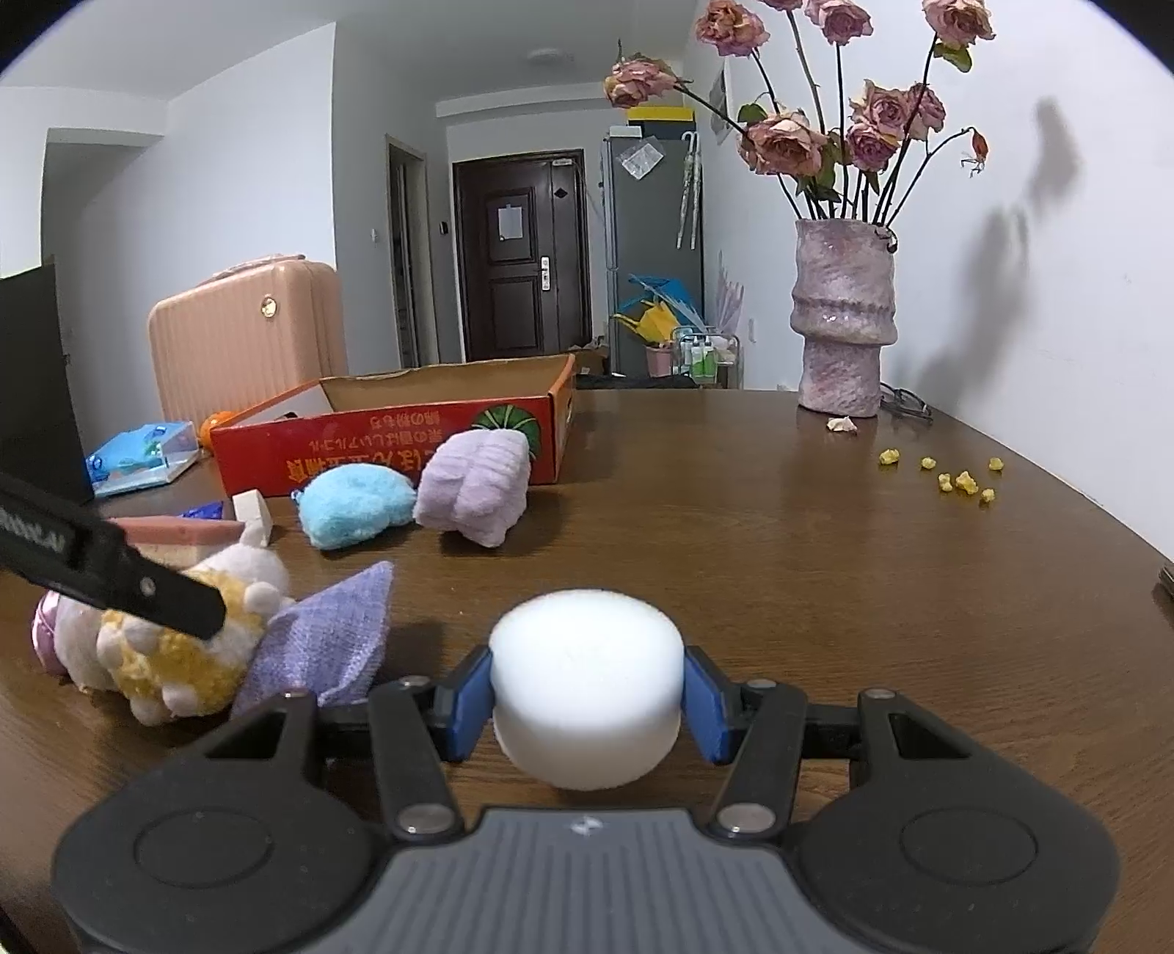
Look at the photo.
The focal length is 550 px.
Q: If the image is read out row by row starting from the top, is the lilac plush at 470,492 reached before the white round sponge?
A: yes
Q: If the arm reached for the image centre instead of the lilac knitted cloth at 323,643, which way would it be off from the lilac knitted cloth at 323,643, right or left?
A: right
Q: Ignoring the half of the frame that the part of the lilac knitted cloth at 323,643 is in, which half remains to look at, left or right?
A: right
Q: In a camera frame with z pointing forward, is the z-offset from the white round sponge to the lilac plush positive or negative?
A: positive
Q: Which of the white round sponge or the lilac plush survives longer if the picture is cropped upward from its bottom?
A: the lilac plush
